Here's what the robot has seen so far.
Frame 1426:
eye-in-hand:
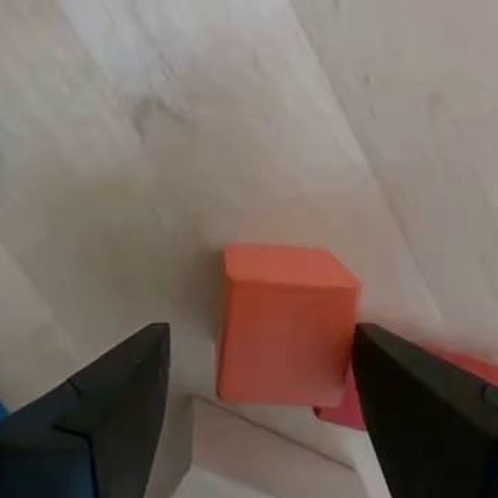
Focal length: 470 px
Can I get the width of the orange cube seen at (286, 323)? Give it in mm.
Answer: 29 mm
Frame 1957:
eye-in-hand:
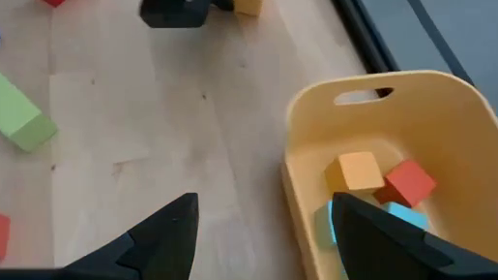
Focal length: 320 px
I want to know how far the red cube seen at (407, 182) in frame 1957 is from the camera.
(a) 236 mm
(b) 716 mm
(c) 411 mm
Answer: a
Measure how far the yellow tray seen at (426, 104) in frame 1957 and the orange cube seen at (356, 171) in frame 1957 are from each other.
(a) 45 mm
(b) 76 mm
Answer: b
